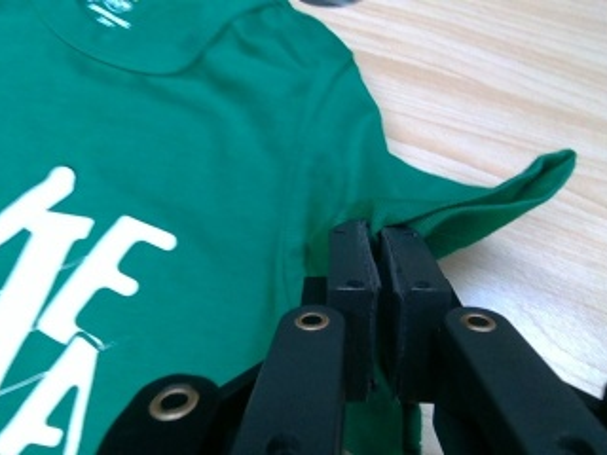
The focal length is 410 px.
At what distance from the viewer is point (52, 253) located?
15.4cm

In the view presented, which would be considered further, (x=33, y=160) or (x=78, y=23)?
(x=78, y=23)

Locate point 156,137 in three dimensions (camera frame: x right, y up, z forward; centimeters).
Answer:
(-6.1, 3.8, 17.7)

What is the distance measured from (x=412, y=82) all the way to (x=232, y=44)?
86 mm

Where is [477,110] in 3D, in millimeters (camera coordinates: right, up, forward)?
(79, 53, 181)

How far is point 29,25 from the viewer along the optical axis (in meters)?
0.210

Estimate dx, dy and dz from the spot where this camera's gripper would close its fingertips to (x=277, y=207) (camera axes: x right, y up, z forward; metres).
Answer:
(-0.027, 0.014, 0.048)

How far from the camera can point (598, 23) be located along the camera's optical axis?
0.677 feet

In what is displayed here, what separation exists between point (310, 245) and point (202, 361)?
5.2 cm

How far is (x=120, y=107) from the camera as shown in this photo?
18.5 cm

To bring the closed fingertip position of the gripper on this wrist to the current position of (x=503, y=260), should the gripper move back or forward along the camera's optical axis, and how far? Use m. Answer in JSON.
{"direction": "forward", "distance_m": 0.036}

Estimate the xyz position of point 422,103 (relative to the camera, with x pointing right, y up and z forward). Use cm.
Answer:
(5.4, 5.7, 18.4)

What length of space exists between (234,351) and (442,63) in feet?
0.532

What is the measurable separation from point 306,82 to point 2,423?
16.3cm

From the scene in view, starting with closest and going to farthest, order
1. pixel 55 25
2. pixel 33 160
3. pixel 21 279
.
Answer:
pixel 21 279 → pixel 33 160 → pixel 55 25

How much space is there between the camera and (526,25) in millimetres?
207

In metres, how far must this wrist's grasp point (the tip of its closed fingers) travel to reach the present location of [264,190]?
0.065

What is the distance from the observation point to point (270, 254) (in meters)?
0.144

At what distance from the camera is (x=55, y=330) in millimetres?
140

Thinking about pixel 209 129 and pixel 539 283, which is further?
pixel 209 129

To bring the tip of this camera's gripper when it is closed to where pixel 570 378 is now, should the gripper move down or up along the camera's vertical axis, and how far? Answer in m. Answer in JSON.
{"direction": "down", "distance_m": 0.043}

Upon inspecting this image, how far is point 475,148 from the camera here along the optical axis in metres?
0.171

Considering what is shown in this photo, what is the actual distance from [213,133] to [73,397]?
4.21 inches

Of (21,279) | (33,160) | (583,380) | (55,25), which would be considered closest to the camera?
(583,380)

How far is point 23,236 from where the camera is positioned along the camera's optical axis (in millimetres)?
158

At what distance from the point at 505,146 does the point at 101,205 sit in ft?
0.544

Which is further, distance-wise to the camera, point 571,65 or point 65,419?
point 571,65
